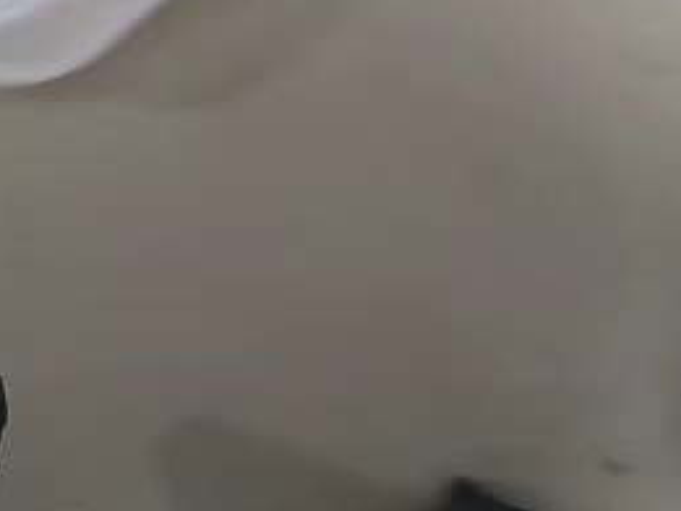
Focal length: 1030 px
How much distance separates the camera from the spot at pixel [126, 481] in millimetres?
116
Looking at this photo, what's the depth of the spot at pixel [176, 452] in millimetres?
117
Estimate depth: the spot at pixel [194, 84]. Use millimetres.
126
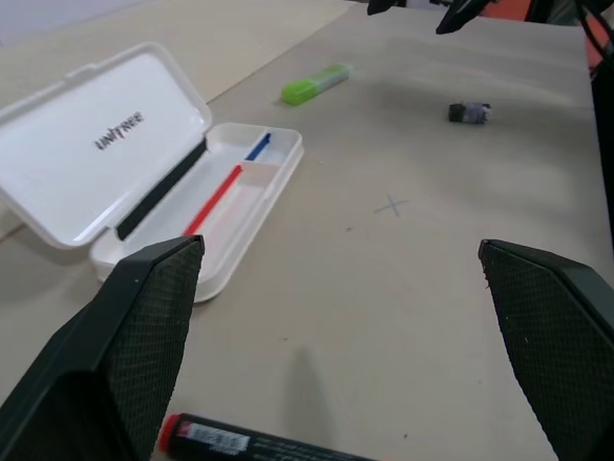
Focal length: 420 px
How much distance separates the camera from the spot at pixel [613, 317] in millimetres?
63
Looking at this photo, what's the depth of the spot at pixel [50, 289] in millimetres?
248
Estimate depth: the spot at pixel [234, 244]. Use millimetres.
258
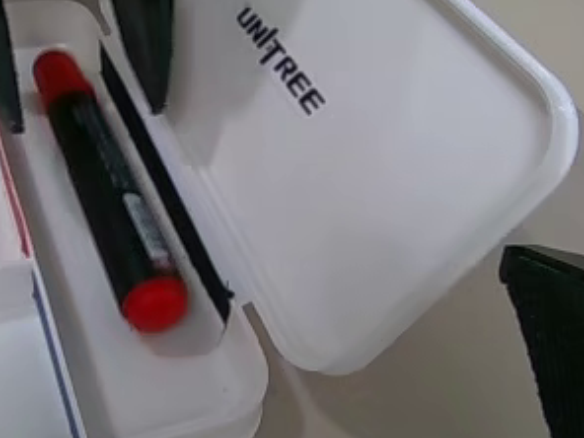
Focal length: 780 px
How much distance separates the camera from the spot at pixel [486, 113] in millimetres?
179
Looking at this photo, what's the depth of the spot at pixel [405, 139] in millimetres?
192
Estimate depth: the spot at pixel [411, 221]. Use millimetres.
184
